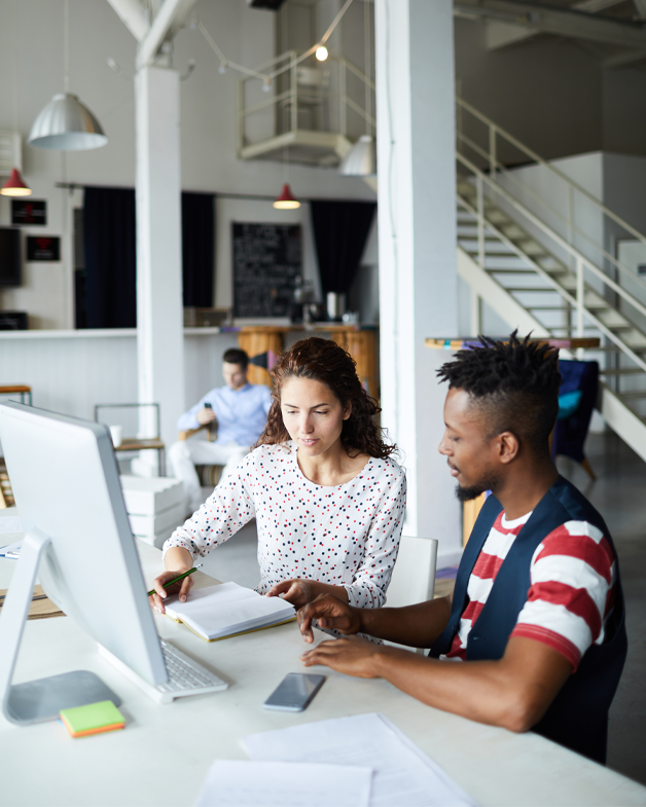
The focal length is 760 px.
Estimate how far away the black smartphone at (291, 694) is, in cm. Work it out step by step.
Edge pixels: (263, 706), (325, 676)
Physical size across the line of sight ≈ 10.1 cm
Size in pixels = √((325 − 263)² + (706 − 676)²) = 69 px
Depth = focal length × physical size / size in pixels = 760 × 10.1 / 69 = 111.2 cm
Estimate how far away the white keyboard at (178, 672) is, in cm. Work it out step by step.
Edge pixels: (98, 644), (227, 686)
Physical size across the line of sight ≈ 20.9 cm
Size in pixels = √((227 − 98)² + (686 − 644)²) = 136 px
Depth = focal length × physical size / size in pixels = 760 × 20.9 / 136 = 116.8 cm
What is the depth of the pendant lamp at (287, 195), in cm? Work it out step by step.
Edge pixels: (273, 203), (300, 203)
Physical size across the line of sight ≈ 25.3 cm
Size in pixels = 300 − 273 = 27 px
Depth = focal length × physical size / size in pixels = 760 × 25.3 / 27 = 712.1 cm
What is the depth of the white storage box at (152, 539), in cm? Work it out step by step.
Edge pixels: (136, 536), (175, 527)
Physical size across the line of sight ≈ 22.2 cm
Size in pixels = √((175 − 136)² + (536 − 527)²) = 40 px
Depth = focal length × physical size / size in pixels = 760 × 22.2 / 40 = 421.8 cm
